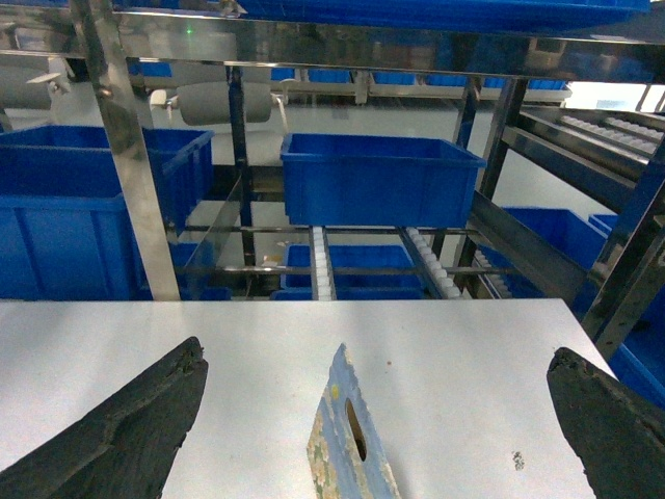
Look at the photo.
Q: How much distance separates the camera from the spot at pixel column 192, row 448, in inches? No need to be exact.
A: 16
Q: Can you tell how far the spot at pixel column 23, row 236 is from the camera, in inches? No need to be exact.
A: 22
Q: quick check: the spot at pixel column 87, row 221 or the spot at pixel column 151, row 41 closer to cam?
A: spot at pixel column 151, row 41
Q: How much distance separates the camera from the spot at pixel column 166, row 277, in inches? No need to be exact.
A: 21
Q: Quick one: depth of the spot at pixel column 341, row 386, in inches? No need to be exact.
A: 12
